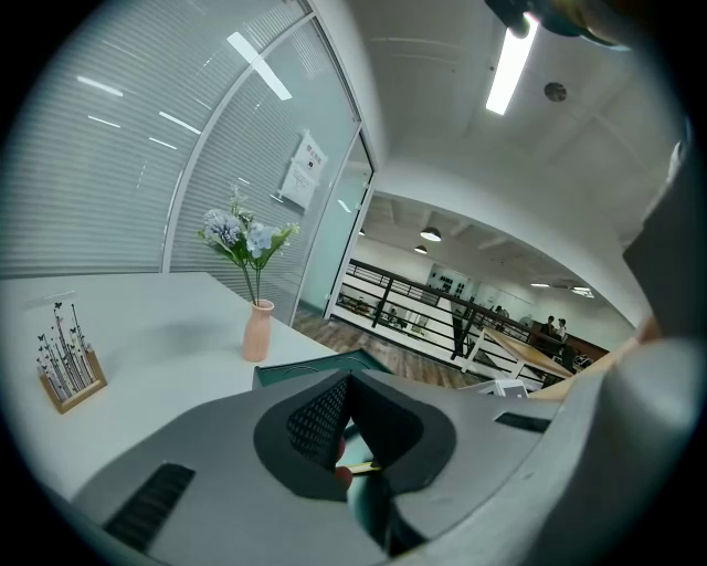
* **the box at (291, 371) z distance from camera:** 9.7 inches
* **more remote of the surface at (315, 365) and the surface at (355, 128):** The surface at (355, 128)
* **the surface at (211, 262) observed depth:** 27.0 inches
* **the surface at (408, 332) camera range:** 114.3 inches
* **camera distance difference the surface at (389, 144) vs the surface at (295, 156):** 50.2 inches
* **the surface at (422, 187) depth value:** 88.0 inches
